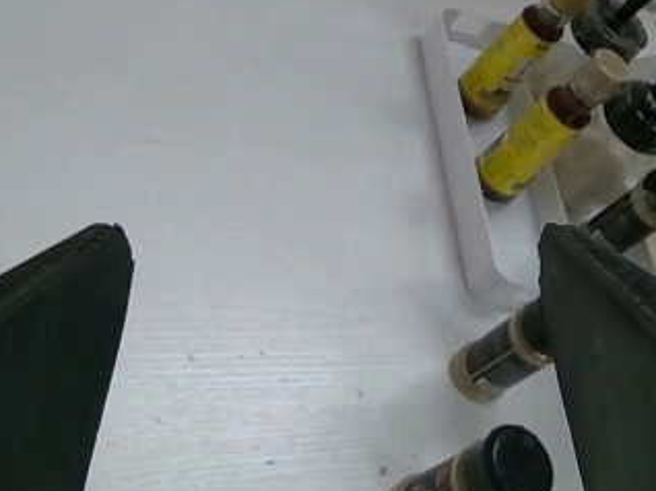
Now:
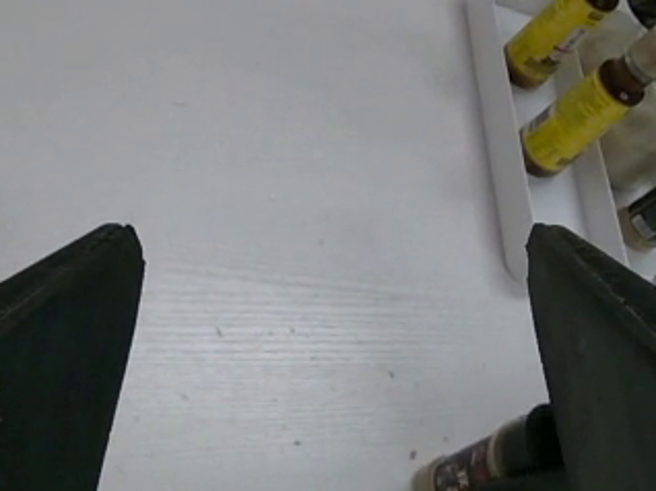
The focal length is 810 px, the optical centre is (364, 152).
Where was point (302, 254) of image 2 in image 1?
[269, 281]
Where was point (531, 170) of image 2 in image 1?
[488, 195]
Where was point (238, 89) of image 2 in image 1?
[203, 125]
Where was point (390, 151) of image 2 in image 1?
[352, 181]
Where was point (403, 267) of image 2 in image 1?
[368, 290]
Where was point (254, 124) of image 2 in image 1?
[220, 158]
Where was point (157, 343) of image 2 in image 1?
[131, 369]
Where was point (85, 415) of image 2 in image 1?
on the gripper
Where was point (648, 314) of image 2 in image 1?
on the gripper
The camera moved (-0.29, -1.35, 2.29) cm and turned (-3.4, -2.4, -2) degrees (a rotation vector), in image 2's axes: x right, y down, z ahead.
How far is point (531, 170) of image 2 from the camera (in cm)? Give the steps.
Match in image 1: (488, 195)
Lens distortion: small
Without the rotation = (488, 195) rotated by (3.4, 2.4, 2) degrees = (522, 152)
Parallax in y = 152 - 170 = -18 px
Pixels from centre = 152 - 152 = 0 px
Depth = (focal length × move down - pixels from centre × move ahead) / parallax = (810 × (-1.35) - 0 × 2.29) / (-18) = (-1093.5 - 0) / (-18) = -1093.5 / (-18) = 60.8 cm
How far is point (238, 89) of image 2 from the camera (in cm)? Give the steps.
Match in image 1: (203, 125)
Lens distortion: small
Without the rotation = (203, 125) rotated by (3.4, 2.4, 2) degrees = (239, 72)
Parallax in y = 72 - 89 = -17 px
Pixels from centre = 72 - 152 = -80 px
Depth = (focal length × move down - pixels from centre × move ahead) / parallax = (810 × (-1.35) - (-80) × 2.29) / (-17) = (-1093.5 - (-183.2)) / (-17) = -910.3 / (-17) = 53.5 cm
